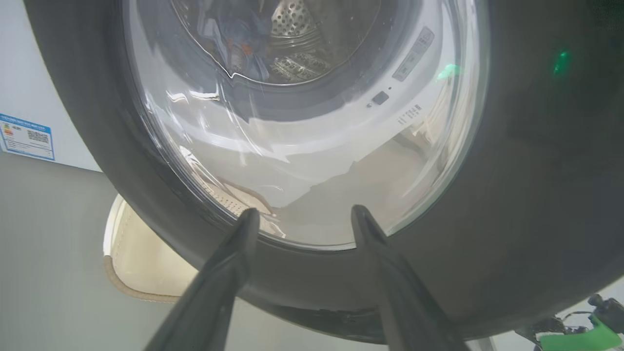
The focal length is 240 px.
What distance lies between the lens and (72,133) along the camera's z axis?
1.337 ft

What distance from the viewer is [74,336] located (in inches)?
14.34
